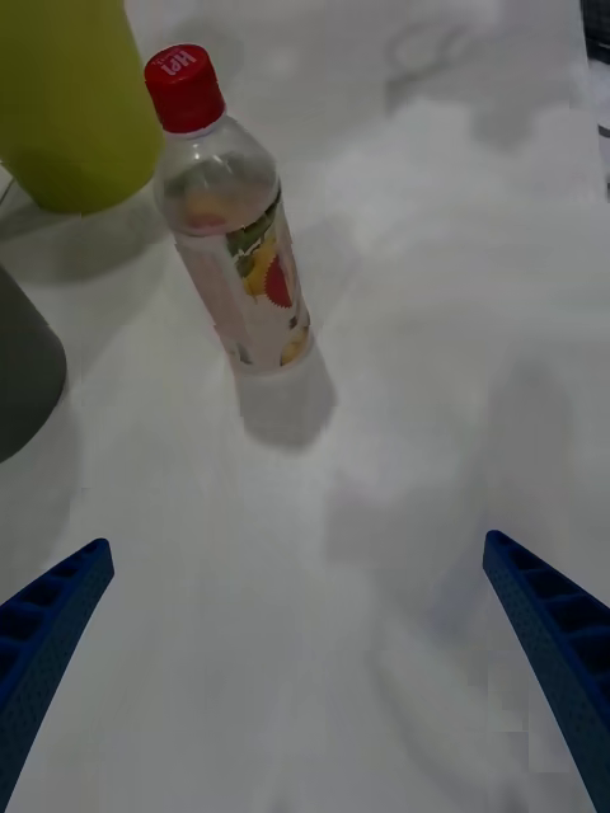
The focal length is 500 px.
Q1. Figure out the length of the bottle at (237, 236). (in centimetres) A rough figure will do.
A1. 20 centimetres

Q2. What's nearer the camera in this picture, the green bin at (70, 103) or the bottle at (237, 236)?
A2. The bottle

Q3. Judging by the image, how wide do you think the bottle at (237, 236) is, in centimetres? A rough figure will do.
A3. 6 centimetres

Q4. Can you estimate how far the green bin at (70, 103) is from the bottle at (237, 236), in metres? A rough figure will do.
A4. 0.28 metres

